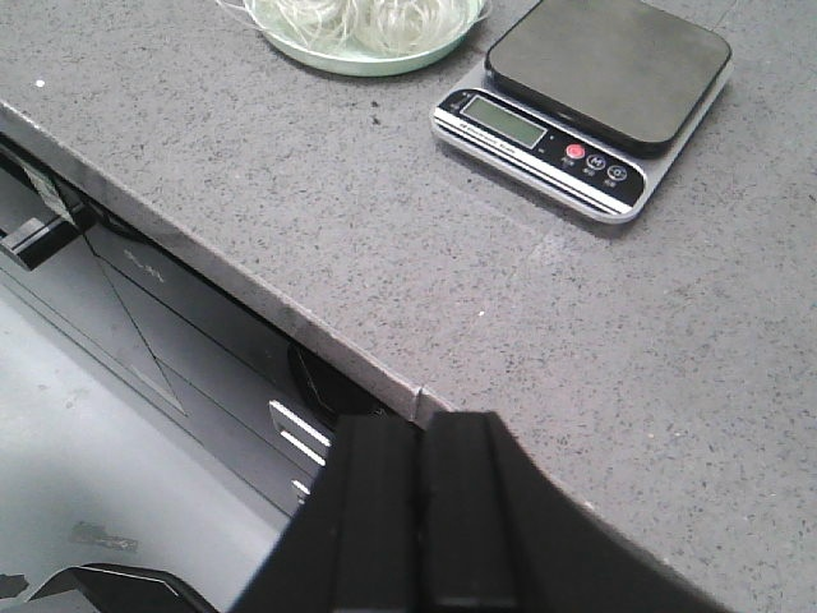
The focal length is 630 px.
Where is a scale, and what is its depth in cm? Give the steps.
Pixel: (589, 98)
Endpoints: (497, 42), (683, 144)
Apparent size = sqrt((683 - 497)^2 + (144 - 42)^2) = 212 px
Actual size ≈ 14.0 cm
Depth = focal length * actual size / apparent size = 630 * 14.0 / 212 = 41.6 cm
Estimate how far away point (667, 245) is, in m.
0.39
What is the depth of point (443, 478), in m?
0.09
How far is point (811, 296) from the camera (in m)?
0.38
